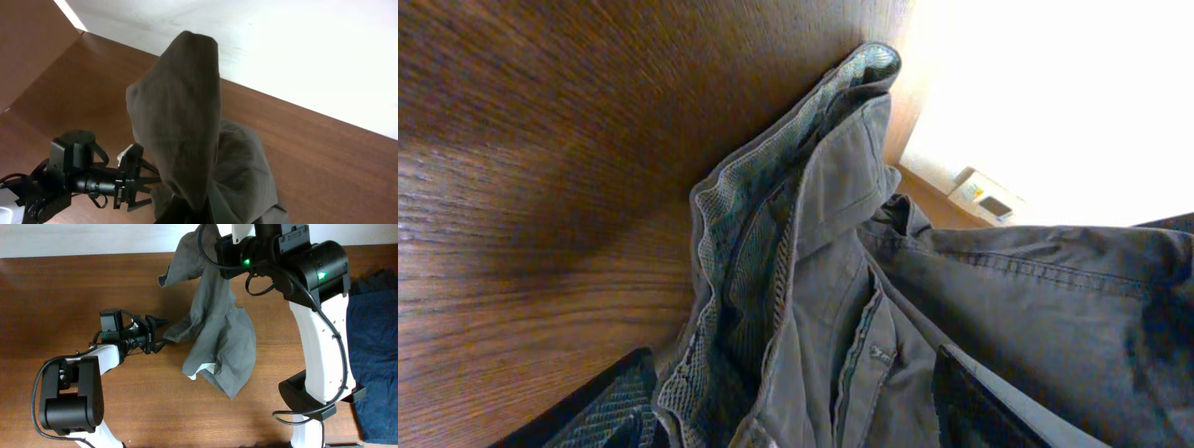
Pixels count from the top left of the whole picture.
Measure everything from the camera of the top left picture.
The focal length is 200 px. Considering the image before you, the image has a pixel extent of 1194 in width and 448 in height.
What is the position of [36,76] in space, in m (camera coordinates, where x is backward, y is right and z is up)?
(-0.771, -0.623, 0.133)

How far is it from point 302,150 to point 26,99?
0.927 meters

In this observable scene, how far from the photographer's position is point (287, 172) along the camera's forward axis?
0.491 metres

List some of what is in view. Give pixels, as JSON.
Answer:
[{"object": "lifted cloth", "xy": [186, 112]}]

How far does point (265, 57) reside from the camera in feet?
1.619

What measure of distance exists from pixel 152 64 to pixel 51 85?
389mm

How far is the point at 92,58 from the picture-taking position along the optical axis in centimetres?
78.8

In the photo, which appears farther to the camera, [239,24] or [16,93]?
[16,93]

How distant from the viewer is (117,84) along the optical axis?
70.6 centimetres

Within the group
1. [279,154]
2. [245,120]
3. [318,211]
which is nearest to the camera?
[318,211]

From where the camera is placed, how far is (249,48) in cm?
49.6

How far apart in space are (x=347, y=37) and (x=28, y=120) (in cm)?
91.9

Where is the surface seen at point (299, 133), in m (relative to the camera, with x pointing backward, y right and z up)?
(-0.533, 0.273, -0.059)

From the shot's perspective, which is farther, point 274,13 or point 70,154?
point 274,13

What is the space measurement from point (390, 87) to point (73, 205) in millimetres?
775

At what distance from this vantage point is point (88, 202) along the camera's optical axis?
1.723ft

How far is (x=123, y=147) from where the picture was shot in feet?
1.929

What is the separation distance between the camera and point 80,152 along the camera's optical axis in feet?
1.187
